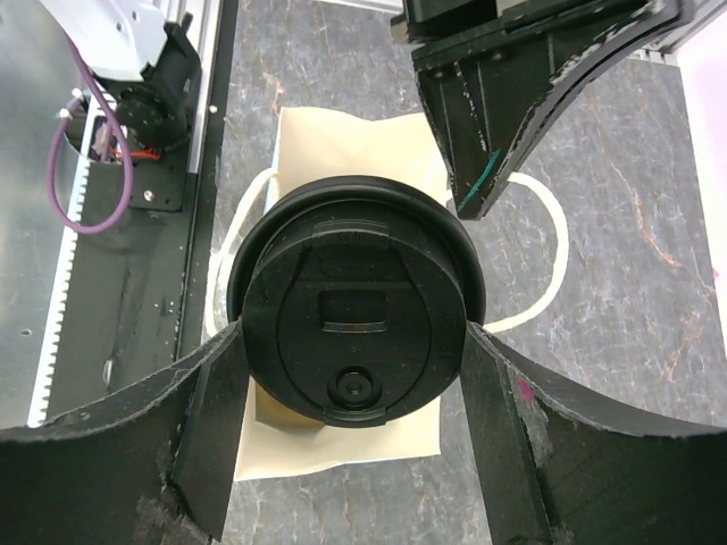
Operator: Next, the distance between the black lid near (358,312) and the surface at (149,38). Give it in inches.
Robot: Roughly 14.1 in.
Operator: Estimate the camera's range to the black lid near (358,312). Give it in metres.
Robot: Maybe 0.138 m.
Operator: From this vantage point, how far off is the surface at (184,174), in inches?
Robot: That's 20.0 in.
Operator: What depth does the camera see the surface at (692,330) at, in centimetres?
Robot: The depth is 61.5 cm.
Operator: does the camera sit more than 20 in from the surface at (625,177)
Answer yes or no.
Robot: Yes
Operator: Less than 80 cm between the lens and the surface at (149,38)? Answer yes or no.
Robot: Yes
